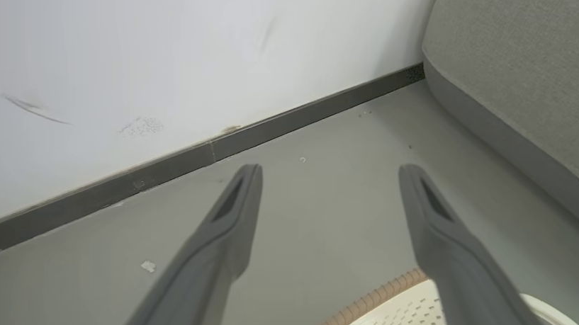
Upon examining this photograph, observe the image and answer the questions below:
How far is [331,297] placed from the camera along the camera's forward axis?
411 mm

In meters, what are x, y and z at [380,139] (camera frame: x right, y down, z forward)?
(0.147, -0.036, 0.555)

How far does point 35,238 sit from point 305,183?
0.335 metres

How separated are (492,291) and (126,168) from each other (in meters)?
0.470

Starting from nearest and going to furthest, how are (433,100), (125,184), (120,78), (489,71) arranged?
(120,78) → (489,71) → (125,184) → (433,100)

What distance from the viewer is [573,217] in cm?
46.4

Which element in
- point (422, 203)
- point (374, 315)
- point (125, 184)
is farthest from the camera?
point (125, 184)

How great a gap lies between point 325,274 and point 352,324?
16.3 centimetres

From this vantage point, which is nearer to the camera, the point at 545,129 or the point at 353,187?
the point at 545,129

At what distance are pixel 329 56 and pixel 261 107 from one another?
124mm

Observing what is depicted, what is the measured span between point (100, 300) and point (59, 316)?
0.041 metres

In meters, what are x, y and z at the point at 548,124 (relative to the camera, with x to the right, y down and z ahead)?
(0.314, -0.044, 0.382)

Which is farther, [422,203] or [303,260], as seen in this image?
[303,260]

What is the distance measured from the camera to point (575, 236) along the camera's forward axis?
447 millimetres

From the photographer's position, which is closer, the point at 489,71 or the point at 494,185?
the point at 489,71

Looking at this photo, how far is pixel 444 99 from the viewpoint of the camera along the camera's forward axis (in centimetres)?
53.8

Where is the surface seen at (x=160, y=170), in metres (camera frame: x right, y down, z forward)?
(-0.169, 0.009, 0.493)

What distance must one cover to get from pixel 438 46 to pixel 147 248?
0.482 meters

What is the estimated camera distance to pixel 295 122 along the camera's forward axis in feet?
1.827

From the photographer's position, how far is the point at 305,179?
509mm

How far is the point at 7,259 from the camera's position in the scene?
0.448 metres

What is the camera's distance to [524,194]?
1.602 ft

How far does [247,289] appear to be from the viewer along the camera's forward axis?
0.420 metres
